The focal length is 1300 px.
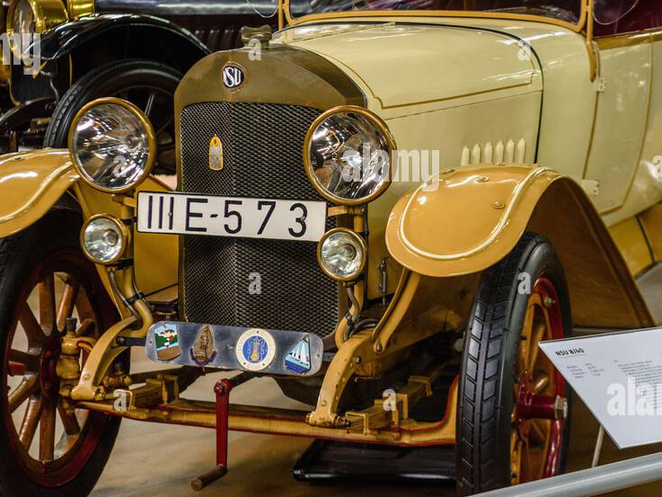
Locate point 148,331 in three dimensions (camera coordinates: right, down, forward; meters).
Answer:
(-0.40, 0.18, 2.87)

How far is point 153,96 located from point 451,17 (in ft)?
8.09

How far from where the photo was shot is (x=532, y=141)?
3.38 meters

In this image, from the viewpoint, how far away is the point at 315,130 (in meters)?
2.73

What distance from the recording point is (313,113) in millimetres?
2825

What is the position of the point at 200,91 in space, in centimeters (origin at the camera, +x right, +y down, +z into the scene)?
(-29, -35, 292)

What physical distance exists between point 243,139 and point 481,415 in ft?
2.68

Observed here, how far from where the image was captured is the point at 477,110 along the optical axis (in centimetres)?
315

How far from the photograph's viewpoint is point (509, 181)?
272 centimetres

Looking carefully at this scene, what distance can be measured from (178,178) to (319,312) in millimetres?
450

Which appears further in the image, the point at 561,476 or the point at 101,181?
the point at 101,181

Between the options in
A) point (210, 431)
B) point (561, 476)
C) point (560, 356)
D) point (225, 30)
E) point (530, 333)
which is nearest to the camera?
point (561, 476)

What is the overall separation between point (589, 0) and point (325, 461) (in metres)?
1.42

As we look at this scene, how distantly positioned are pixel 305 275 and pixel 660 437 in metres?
0.94

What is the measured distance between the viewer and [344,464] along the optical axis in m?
3.35

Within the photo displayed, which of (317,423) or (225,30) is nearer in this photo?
(317,423)

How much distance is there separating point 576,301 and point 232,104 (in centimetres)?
108

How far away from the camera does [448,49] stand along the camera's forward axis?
3.19 m

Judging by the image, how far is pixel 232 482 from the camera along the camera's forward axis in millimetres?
3365

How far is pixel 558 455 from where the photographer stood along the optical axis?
297cm

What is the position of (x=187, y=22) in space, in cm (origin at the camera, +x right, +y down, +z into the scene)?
(-74, -117, 675)

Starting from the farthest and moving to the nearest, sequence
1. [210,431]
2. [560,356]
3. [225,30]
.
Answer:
[225,30] → [210,431] → [560,356]

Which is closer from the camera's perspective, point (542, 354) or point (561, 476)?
point (561, 476)
